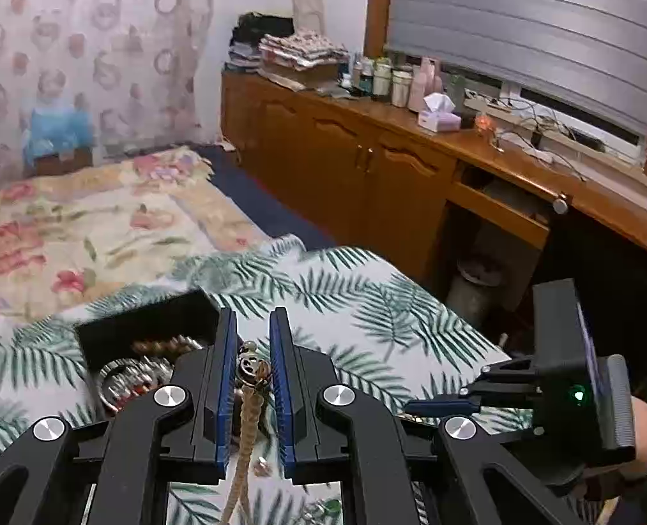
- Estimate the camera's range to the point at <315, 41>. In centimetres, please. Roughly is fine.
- Somewhere near 173cm.
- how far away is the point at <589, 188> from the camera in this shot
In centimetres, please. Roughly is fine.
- 114cm.
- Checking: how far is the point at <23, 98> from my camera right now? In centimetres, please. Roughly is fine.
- It's 138cm away.
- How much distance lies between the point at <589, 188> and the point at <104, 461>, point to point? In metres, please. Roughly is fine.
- I'd say 1.50m.
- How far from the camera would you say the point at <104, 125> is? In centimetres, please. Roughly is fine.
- 175cm or so.
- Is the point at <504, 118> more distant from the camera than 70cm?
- Yes.
